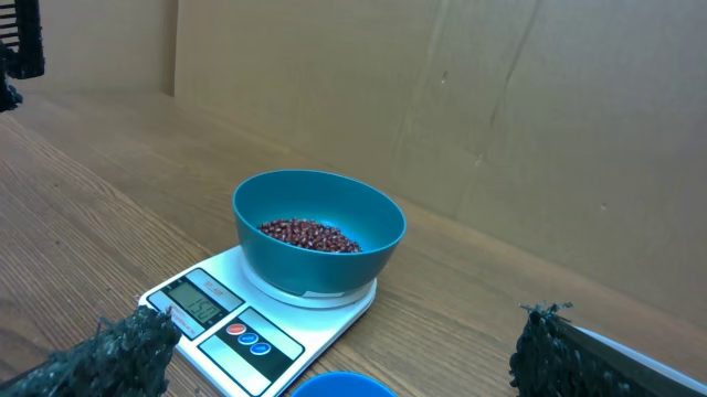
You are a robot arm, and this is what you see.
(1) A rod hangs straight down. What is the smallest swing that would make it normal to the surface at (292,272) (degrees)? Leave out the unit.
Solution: 76
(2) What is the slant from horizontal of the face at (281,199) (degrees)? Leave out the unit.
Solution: 76
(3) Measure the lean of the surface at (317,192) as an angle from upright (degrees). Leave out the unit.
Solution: 12
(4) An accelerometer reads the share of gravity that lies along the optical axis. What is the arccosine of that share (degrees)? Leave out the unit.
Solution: 66
